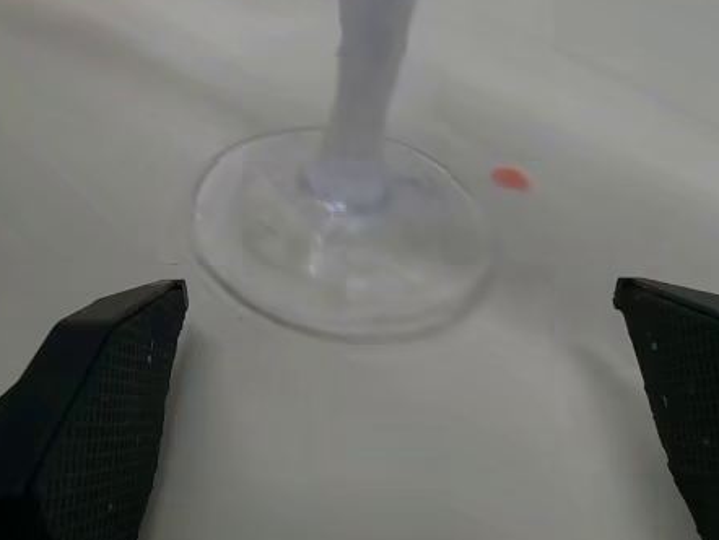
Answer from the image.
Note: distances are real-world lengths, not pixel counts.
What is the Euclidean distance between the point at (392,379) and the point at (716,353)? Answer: Looks like 0.054m.
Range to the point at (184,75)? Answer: 0.175m from the camera.
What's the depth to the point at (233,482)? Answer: Roughly 0.098m.
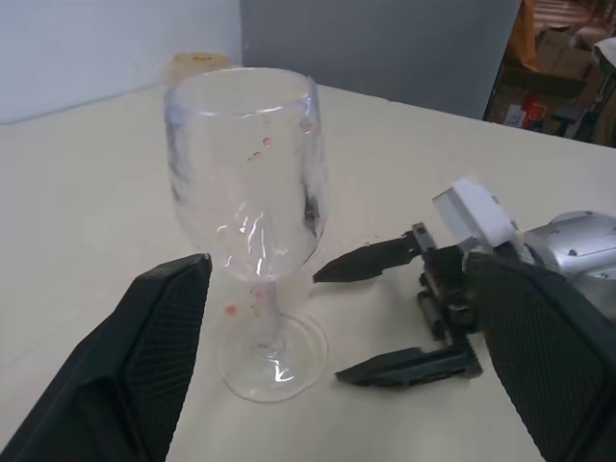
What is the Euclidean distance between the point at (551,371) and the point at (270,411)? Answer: Looks like 0.187m.
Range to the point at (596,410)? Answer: 0.060m from the camera.
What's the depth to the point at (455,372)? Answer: Roughly 0.237m.
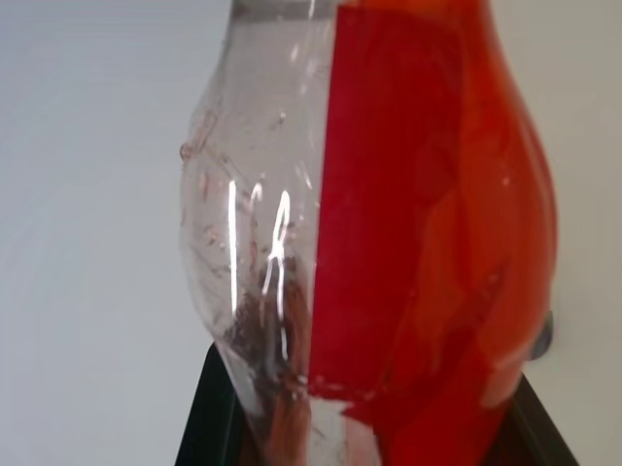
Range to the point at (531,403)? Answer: 0.067m from the camera.
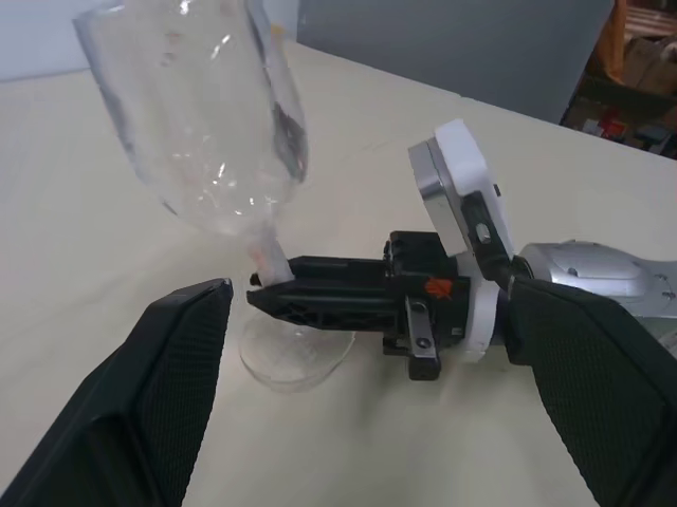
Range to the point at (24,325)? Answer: 0.243m from the camera.
